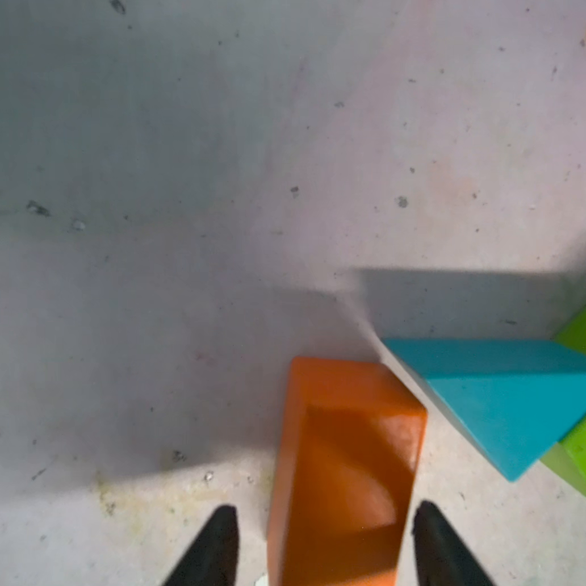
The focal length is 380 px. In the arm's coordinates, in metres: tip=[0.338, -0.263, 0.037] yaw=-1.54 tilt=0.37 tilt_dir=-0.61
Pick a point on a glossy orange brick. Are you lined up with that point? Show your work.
Glossy orange brick: pixel (353, 415)
Spot straight below the gripper: (327, 501)
Offset right in the picture ≈ 0.004 m
Offset up in the picture ≈ 0.027 m
Picture right, in the arm's axes = (cos(yaw), sin(yaw)) = (cos(-1.54), sin(-1.54)) = (0.031, -1.000)
Picture up, in the arm's axes = (-sin(yaw), cos(yaw)) = (1.000, 0.031)
Move = offset right · picture right + offset up · picture up = 0.004 · (0.031, -1.000) + 0.027 · (1.000, 0.031) = (0.027, -0.003) m
Target = tip + move = (0.338, -0.263) + (0.027, -0.003) = (0.365, -0.266) m
Distance to move = √(0.027² + (-0.003)²) = 0.027 m
Lined up (within 0.02 m)? 0.027 ≥ 0.02, so no
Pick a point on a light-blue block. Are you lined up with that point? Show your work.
Light-blue block: pixel (515, 391)
Spot straight below the gripper: (327, 501)
Offset right in the picture ≈ 0.045 m
Offset up in the picture ≈ 0.026 m
Picture right, in the arm's axes = (cos(yaw), sin(yaw)) = (cos(-1.54), sin(-1.54)) = (0.031, -1.000)
Picture up, in the arm's axes = (-sin(yaw), cos(yaw)) = (1.000, 0.031)
Move = offset right · picture right + offset up · picture up = 0.045 · (0.031, -1.000) + 0.026 · (1.000, 0.031) = (0.027, -0.044) m
Target = tip + move = (0.338, -0.263) + (0.027, -0.044) = (0.365, -0.307) m
Distance to move = √(0.027² + (-0.044)²) = 0.052 m
Lined up (within 0.02 m)? 0.052 ≥ 0.02, so no
